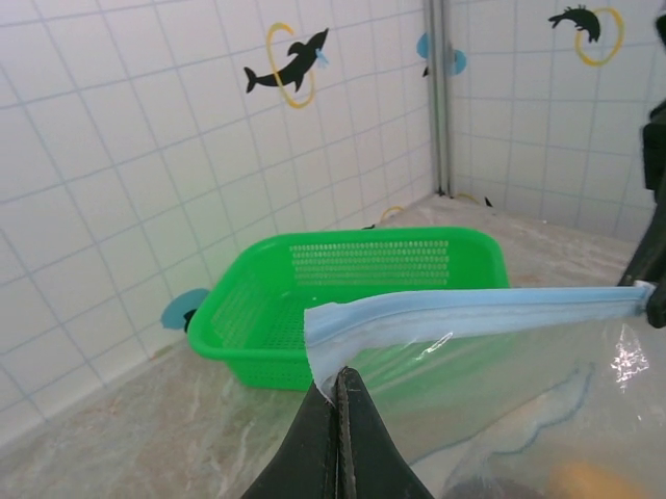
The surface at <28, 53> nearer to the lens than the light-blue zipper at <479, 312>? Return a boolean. false
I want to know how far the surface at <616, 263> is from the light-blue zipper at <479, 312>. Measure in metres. 0.615 metres
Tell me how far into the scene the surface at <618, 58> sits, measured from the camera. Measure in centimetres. 61.7 centimetres
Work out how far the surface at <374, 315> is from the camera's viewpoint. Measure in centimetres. 10.0 centimetres
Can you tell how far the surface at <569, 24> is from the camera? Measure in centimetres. 64.6 centimetres
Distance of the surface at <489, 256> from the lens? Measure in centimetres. 52.3 centimetres
